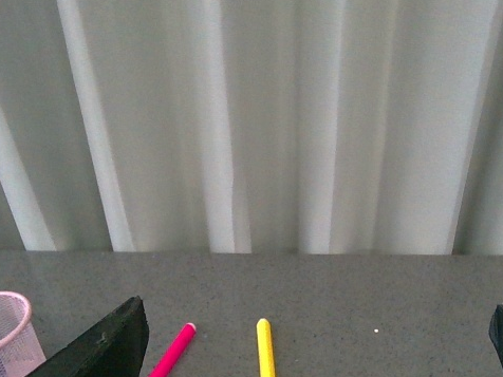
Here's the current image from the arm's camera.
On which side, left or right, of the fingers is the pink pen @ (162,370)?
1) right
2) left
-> 2
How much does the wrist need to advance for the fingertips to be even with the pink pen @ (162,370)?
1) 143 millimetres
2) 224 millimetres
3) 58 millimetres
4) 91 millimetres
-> 2
